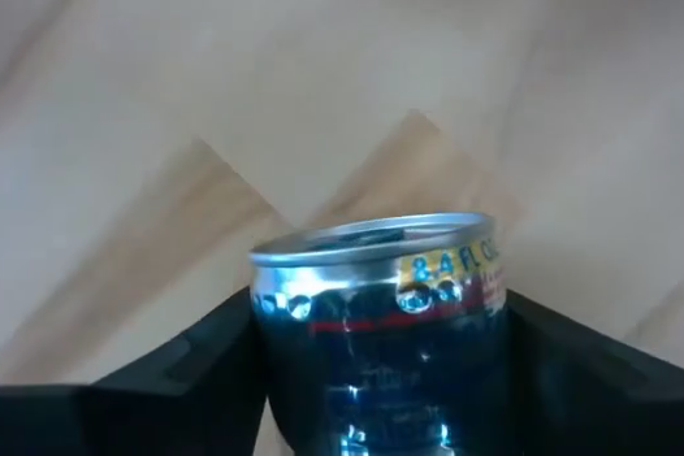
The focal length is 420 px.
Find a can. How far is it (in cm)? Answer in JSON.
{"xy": [379, 291], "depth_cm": 7.2}
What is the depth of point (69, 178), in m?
0.13
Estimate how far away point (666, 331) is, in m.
0.12
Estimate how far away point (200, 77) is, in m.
0.12
